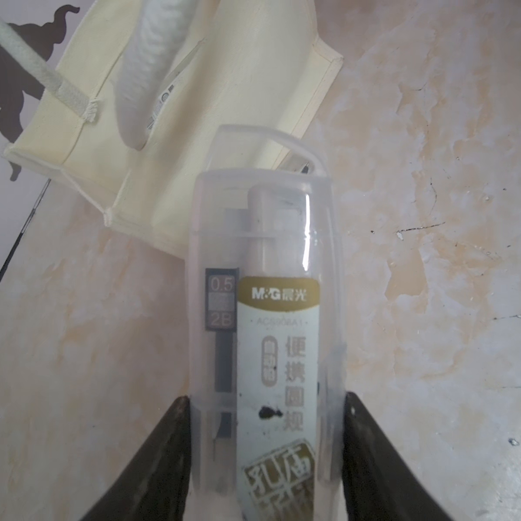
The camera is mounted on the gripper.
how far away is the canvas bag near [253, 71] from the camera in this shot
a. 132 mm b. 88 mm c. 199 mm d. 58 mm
c
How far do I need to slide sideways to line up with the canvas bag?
5 mm left
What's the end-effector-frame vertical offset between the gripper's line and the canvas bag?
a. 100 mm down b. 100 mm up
b
